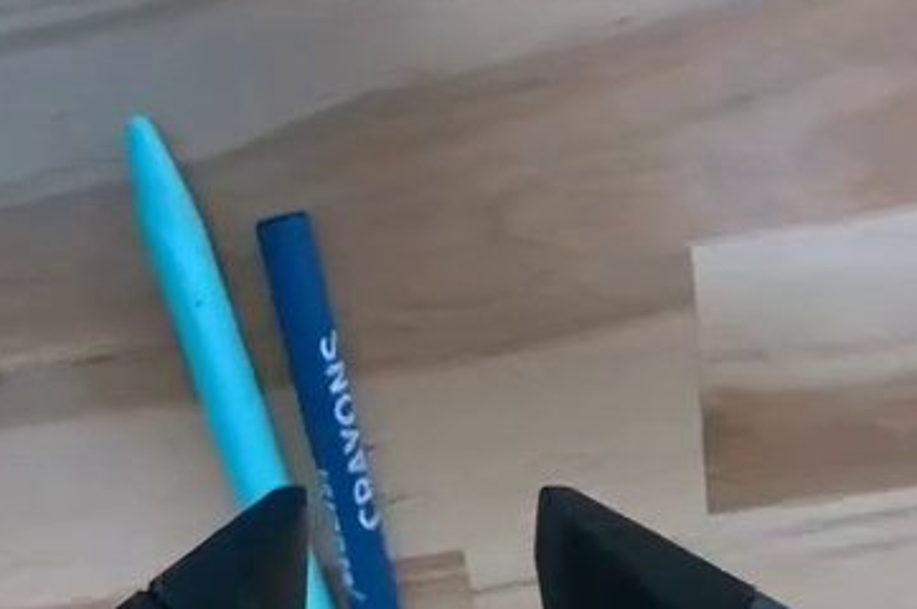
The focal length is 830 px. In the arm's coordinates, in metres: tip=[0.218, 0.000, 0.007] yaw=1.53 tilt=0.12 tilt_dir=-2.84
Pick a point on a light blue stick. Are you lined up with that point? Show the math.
Light blue stick: pixel (222, 404)
Where the gripper would land: (430, 463)
Offset right in the image ≈ -0.032 m
Offset up in the image ≈ 0.011 m
Image right, in the arm's axes = (cos(yaw), sin(yaw)) = (cos(1.53), sin(1.53)) = (0.041, 0.999)
Image up, in the arm's axes = (-sin(yaw), cos(yaw)) = (-0.999, 0.041)
Move = offset right × image right + offset up × image up = -0.032 × (0.041, 0.999) + 0.011 × (-0.999, 0.041) = (-0.012, -0.032) m
New position = tip + move = (0.218, 0.000) + (-0.012, -0.032) = (0.206, -0.032) m
Length of the move = √((-0.012)² + (-0.032)²) = 0.034 m
Lined up (within 0.02 m)? 0.034 ≥ 0.02, so no
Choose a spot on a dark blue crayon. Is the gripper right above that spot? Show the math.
Dark blue crayon: pixel (334, 491)
Where the gripper would land: (430, 463)
Offset right in the image ≈ -0.015 m
Offset up in the image ≈ -0.004 m
Image right, in the arm's axes = (cos(yaw), sin(yaw)) = (cos(1.53), sin(1.53)) = (0.041, 0.999)
Image up, in the arm's axes = (-sin(yaw), cos(yaw)) = (-0.999, 0.041)
Move = offset right × image right + offset up × image up = -0.015 × (0.041, 0.999) + (-0.004) × (-0.999, 0.041) = (0.003, -0.015) m
New position = tip + move = (0.218, 0.000) + (0.003, -0.015) = (0.221, -0.015) m
Length of the move = √(0.003² + (-0.015)²) = 0.015 m
Lined up (within 0.02 m)? 0.015 < 0.02, so yes
